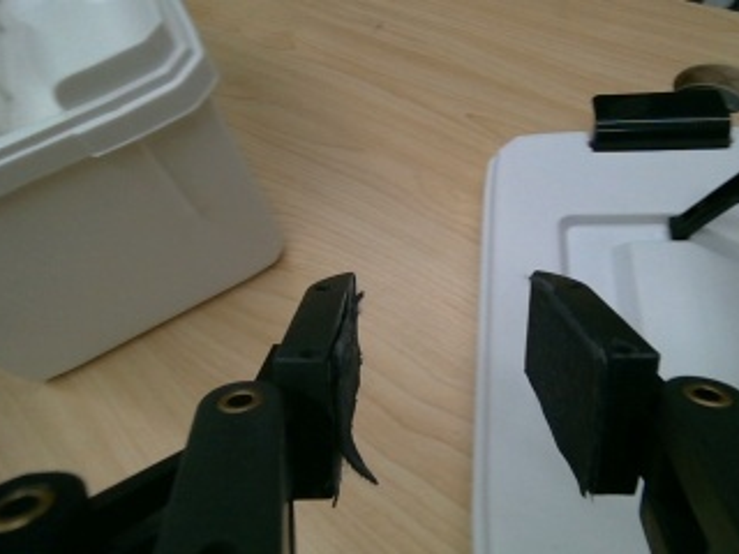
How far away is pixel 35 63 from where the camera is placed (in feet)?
0.799

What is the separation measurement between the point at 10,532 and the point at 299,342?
3.9 cm

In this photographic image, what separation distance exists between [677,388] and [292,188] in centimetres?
28.5

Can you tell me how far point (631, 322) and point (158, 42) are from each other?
21.7 cm

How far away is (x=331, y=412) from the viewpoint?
0.075 meters

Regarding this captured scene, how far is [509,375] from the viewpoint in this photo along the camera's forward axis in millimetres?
216

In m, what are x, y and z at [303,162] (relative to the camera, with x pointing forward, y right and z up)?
(0.336, -0.043, 0.076)

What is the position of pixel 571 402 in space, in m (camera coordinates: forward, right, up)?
(0.078, 0.032, -0.020)

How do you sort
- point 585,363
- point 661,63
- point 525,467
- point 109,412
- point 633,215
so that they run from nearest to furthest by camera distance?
point 585,363, point 525,467, point 633,215, point 109,412, point 661,63

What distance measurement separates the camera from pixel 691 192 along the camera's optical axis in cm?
23.4

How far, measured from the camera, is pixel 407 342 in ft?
0.826

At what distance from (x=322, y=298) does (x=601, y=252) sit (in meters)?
0.186

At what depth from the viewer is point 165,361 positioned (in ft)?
0.903

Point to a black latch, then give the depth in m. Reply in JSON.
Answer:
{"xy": [659, 121], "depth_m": 0.247}

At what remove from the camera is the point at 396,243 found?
28.6cm

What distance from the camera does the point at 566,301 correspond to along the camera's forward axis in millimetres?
83

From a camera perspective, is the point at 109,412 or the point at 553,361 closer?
the point at 553,361

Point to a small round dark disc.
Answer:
(714, 81)

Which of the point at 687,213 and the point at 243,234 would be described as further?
the point at 243,234
